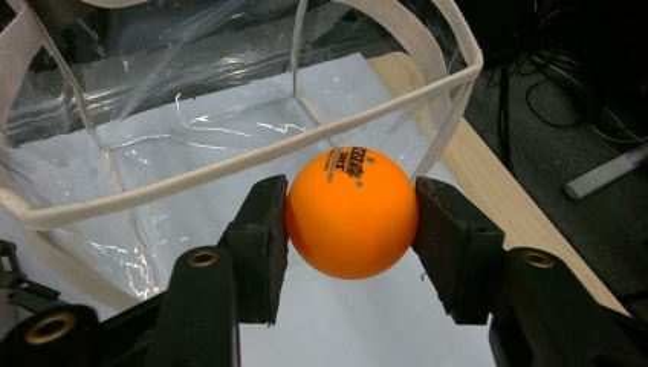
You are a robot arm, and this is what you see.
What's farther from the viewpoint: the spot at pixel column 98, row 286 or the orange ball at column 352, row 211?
the spot at pixel column 98, row 286
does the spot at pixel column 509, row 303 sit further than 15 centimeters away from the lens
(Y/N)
N
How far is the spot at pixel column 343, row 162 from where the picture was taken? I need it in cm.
7.8 centimeters
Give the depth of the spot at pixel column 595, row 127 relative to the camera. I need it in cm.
142.5 centimeters
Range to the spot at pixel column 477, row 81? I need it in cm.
146.0 centimeters
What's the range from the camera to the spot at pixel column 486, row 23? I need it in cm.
135.5 centimeters
